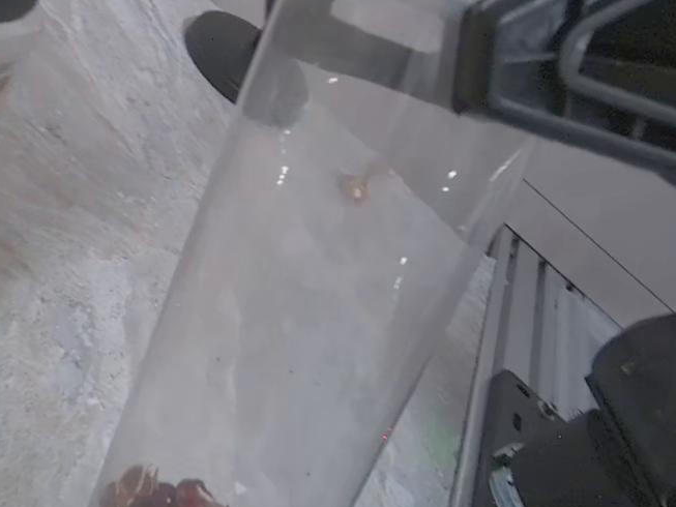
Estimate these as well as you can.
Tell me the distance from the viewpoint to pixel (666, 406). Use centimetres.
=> Around 39.0 centimetres.
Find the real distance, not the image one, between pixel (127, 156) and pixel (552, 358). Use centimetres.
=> Around 37.8 centimetres.
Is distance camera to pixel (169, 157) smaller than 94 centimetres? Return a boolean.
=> True
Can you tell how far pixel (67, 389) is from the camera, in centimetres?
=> Around 28.5 centimetres.
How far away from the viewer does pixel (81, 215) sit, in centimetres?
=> Around 34.6 centimetres.
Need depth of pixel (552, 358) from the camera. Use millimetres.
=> Around 626 millimetres.
